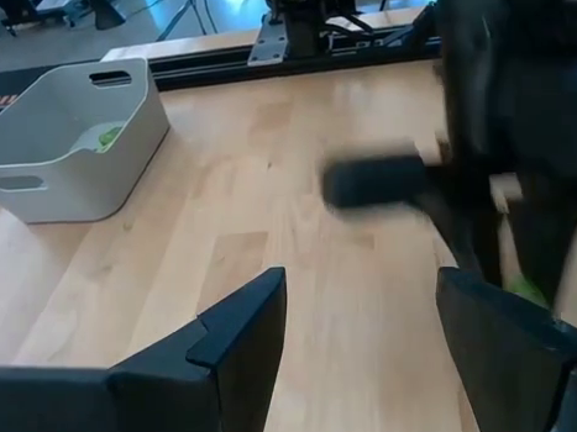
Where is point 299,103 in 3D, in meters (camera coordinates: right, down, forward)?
(0.015, -0.142, 0.506)

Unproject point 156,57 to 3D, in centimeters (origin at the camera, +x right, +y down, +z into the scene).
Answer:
(-21.6, -26.2, 68.6)

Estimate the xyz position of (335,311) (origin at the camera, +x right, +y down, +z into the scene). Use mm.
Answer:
(35, 71, 292)

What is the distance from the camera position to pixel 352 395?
248mm

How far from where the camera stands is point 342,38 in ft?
1.840

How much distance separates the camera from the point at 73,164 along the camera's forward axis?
37.6cm

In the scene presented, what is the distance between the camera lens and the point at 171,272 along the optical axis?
1.166 feet

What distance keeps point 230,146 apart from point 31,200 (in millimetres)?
203

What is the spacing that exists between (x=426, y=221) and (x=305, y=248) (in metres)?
0.105

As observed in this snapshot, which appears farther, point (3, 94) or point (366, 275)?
point (3, 94)

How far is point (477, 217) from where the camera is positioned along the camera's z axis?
174 millimetres

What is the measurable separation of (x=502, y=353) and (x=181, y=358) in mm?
57

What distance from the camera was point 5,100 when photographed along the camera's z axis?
3028mm

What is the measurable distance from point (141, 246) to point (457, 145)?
11.88 inches

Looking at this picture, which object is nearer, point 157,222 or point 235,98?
point 157,222

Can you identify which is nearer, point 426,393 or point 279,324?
point 279,324

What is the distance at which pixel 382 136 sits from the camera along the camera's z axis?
1.392 feet

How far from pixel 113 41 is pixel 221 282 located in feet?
12.334

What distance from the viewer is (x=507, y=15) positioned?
0.163 meters

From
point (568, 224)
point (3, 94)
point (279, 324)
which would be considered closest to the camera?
point (279, 324)

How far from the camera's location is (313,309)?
298mm

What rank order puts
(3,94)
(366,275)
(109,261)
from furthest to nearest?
(3,94) → (109,261) → (366,275)
